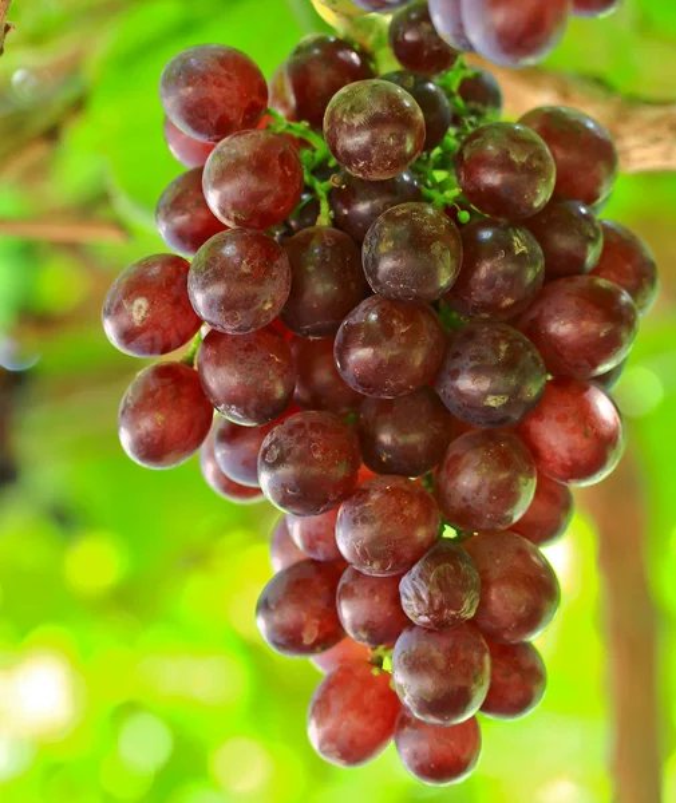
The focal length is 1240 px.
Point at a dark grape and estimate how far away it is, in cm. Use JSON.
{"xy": [581, 325], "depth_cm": 25.0}
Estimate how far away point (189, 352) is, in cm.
26.7
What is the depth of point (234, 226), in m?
0.248
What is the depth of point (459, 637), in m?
0.247
